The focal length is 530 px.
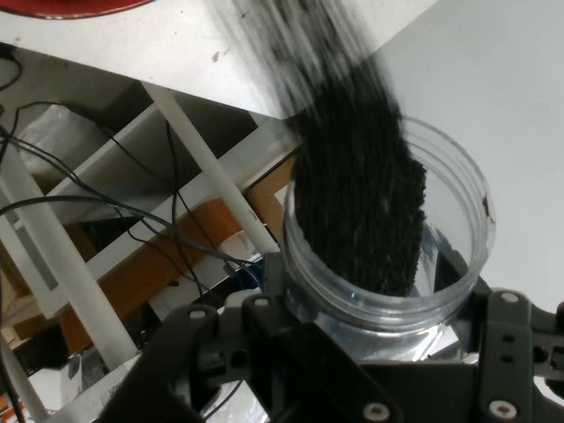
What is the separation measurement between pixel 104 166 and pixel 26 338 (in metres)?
0.947

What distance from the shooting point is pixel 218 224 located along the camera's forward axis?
45.03 inches

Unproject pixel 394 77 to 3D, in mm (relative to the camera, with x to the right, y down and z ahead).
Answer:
(187, -224, 896)

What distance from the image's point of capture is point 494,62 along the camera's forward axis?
83.0 centimetres

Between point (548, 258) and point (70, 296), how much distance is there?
2.323 ft

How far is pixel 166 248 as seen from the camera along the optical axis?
117.2 cm

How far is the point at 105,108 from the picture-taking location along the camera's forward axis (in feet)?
4.758

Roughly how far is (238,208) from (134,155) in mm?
381

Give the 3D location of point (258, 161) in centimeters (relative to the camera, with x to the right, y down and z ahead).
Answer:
(-5.2, -10.6, 114.9)

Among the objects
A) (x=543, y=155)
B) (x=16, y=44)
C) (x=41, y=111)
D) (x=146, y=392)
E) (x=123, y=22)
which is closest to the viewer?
(x=146, y=392)

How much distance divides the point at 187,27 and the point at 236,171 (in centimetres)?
75.5

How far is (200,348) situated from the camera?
132 mm

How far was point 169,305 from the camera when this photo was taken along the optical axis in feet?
3.893

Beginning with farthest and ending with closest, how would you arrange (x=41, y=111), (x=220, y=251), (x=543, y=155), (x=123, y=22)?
(x=41, y=111) > (x=220, y=251) > (x=543, y=155) > (x=123, y=22)

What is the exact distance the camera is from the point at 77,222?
1651 mm

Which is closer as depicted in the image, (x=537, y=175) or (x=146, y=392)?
(x=146, y=392)

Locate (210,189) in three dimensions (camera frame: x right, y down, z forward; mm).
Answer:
(-155, -46, 1139)

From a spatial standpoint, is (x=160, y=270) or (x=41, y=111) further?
(x=41, y=111)

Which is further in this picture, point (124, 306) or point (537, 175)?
point (124, 306)

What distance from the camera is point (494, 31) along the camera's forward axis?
0.822m

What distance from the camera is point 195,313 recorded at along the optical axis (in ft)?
0.466

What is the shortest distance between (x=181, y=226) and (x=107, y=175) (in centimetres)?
29.7

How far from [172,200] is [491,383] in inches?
43.17
